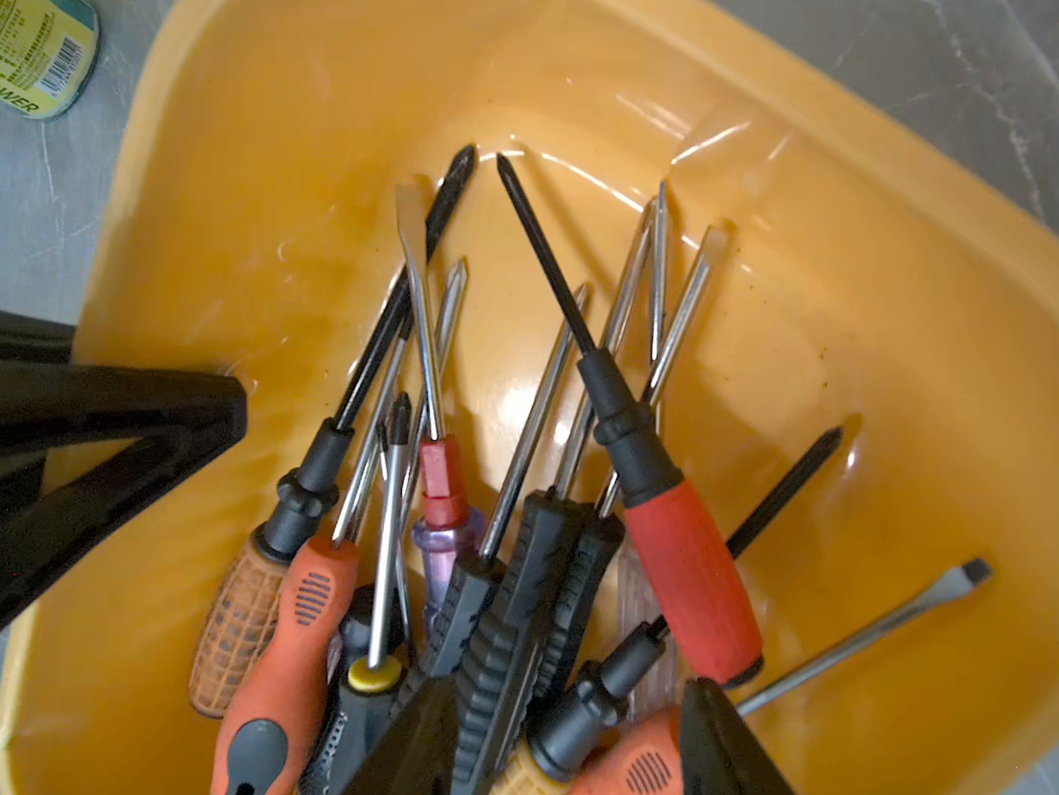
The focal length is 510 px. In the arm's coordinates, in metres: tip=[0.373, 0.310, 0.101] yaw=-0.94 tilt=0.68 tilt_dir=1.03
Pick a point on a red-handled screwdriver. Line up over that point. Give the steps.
Red-handled screwdriver: at (689, 581)
Where the gripper would land: (621, 618)
Gap right in the image ≈ 0.024 m
Gap up in the image ≈ 0.018 m
Image right, in the arm's axes = (cos(yaw), sin(yaw)) = (cos(-0.94), sin(-0.94)) = (0.590, -0.808)
Image up, in the arm's axes = (-sin(yaw), cos(yaw)) = (0.808, 0.590)
Move = gap right × image right + gap up × image up = 0.024 × (0.590, -0.808) + 0.018 × (0.808, 0.590) = (0.029, -0.009) m
New position = tip + move = (0.373, 0.310) + (0.029, -0.009) = (0.402, 0.301) m
Distance to move = √(0.029² + (-0.009)²) = 0.030 m
Lined up to begin with (within 0.02 m)? 0.030 ≥ 0.02, so no
